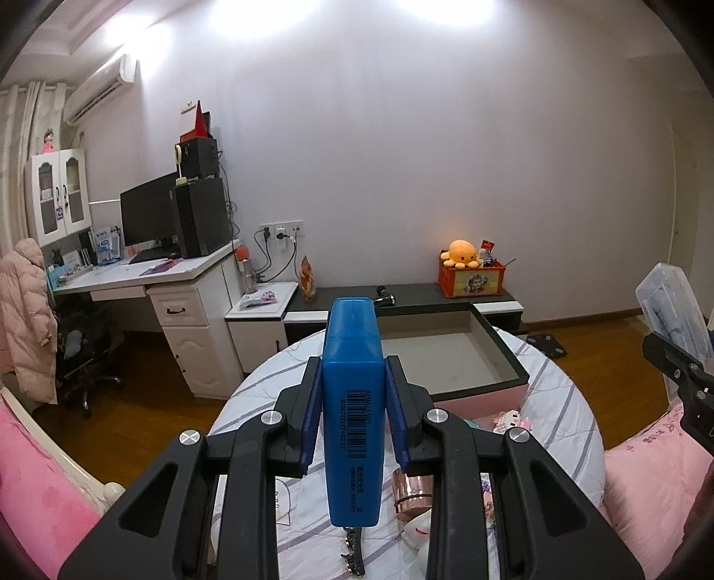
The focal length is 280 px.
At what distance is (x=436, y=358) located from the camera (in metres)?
0.446

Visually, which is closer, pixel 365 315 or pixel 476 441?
pixel 476 441

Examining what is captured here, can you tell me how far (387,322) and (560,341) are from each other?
1730mm

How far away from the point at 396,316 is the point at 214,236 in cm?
111.2

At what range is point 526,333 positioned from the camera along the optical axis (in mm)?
1224

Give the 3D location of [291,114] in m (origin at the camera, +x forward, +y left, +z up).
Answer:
(1.199, 0.306, 0.943)

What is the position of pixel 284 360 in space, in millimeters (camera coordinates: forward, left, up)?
(476, 118, -119)

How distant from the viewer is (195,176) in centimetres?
107.8

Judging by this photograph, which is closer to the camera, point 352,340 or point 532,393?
point 352,340

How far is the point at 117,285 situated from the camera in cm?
101.5

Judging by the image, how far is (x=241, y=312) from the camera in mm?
1277

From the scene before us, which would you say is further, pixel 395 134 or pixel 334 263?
pixel 334 263

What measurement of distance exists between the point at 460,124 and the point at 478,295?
0.931m

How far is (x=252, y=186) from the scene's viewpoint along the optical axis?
136.4 centimetres

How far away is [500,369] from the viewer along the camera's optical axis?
376mm

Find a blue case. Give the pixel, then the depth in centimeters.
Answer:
[352,402], 9.8 centimeters

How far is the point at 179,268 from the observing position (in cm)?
104.8

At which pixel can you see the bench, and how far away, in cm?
(566, 402), 29.7 cm

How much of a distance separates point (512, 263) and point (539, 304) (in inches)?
16.32
